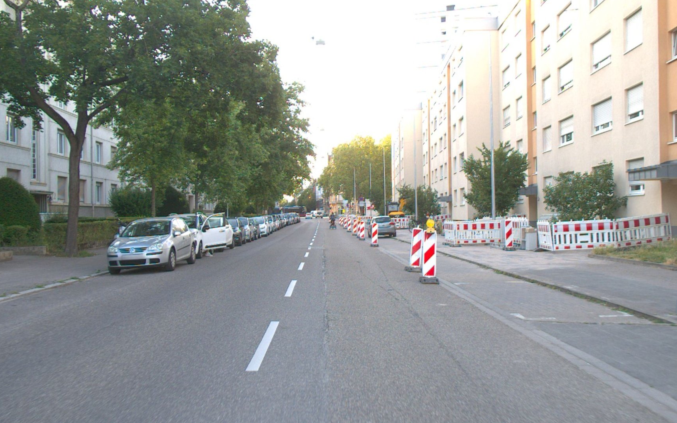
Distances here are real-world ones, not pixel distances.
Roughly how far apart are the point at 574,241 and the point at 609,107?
21.6ft

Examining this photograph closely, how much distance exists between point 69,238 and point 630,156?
2308 cm

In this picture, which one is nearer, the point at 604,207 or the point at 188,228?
the point at 188,228

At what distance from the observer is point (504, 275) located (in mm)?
16229

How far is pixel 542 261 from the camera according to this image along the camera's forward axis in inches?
763

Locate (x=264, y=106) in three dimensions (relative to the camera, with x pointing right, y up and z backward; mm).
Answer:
(-2788, 3752, -23855)

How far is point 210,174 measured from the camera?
47.5 meters

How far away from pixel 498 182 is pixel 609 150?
7.23 m

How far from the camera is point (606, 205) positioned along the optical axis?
2561cm

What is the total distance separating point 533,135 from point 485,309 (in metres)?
32.5

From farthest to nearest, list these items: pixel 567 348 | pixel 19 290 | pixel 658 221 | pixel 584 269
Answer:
pixel 658 221, pixel 584 269, pixel 19 290, pixel 567 348

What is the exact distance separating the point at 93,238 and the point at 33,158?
1344 centimetres

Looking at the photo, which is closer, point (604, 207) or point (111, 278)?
point (111, 278)

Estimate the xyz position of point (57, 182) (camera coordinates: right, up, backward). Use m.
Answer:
(-18.55, 1.82, -42.10)

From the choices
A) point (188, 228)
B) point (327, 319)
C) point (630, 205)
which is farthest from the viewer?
point (630, 205)

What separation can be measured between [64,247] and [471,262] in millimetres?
16075

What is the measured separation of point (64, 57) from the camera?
18.8 meters

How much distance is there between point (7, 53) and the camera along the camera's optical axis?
64.5 ft

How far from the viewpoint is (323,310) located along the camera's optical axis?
10.6 meters

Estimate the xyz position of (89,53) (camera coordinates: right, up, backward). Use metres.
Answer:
(-6.99, 4.22, -17.85)

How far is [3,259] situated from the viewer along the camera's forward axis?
2053 centimetres

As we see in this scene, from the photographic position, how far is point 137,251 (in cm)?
1705

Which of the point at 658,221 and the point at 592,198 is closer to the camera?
the point at 658,221
